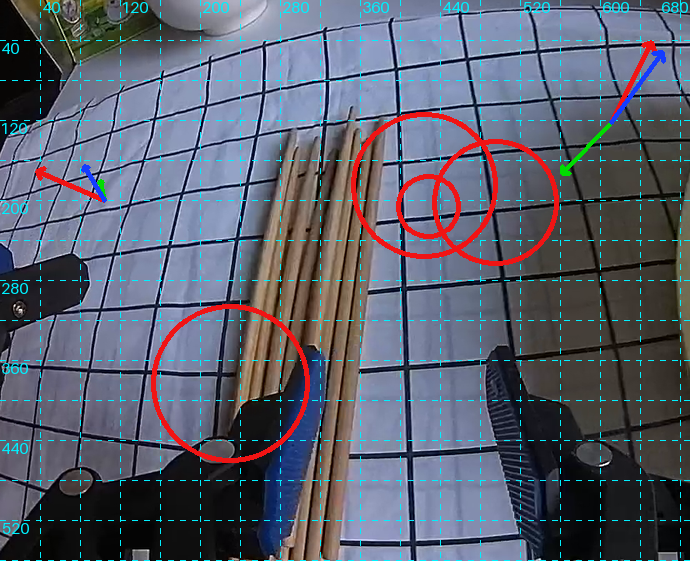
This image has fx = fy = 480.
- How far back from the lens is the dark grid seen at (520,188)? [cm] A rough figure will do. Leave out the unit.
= 23
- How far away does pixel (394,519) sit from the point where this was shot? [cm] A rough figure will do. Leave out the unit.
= 18
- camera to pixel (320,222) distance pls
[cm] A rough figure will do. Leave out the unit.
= 25
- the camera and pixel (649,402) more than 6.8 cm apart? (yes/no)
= Yes.
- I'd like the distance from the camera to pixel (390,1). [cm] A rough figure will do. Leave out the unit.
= 35
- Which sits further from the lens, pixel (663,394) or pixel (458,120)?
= pixel (458,120)
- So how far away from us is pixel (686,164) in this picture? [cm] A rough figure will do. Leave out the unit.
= 21
